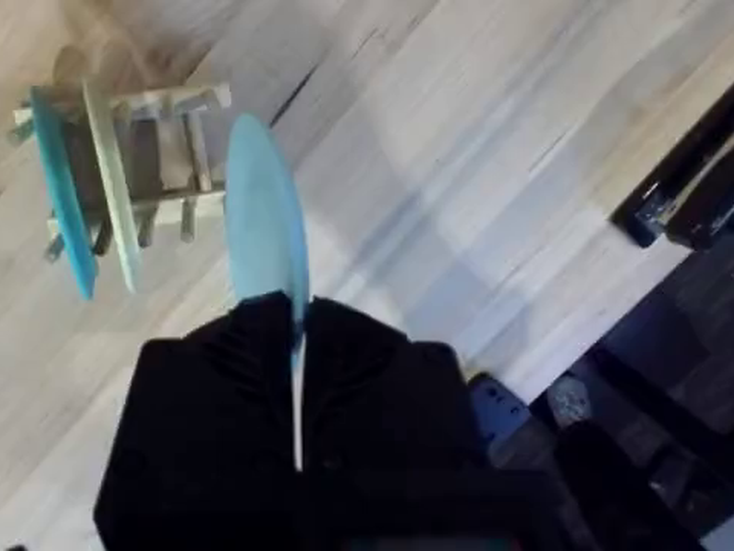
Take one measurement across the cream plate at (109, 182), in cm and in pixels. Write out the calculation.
Physical size: about 9.9 cm
Opposite edges: (94, 86), (135, 290)
Apparent size = sqrt((135 - 94)^2 + (290 - 86)^2) = 208 px
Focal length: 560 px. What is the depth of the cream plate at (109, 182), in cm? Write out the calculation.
Distance = focal length * physical size / apparent size = 560 * 9.9 / 208 = 26.7 cm
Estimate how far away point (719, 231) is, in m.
0.392
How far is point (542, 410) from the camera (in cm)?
176.1
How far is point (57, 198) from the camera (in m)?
0.246
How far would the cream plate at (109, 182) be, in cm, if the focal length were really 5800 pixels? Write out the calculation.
Distance = focal length * physical size / apparent size = 5800 * 9.9 / 208 = 276.1 cm
